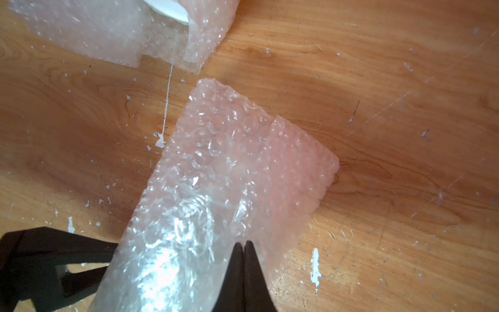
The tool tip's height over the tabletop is 2.3 inches.
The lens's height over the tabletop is 6.0 inches.
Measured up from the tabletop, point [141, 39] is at 0.7 inches.
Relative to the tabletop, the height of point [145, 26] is 0.7 inches.
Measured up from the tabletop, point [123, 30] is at 1.3 inches.
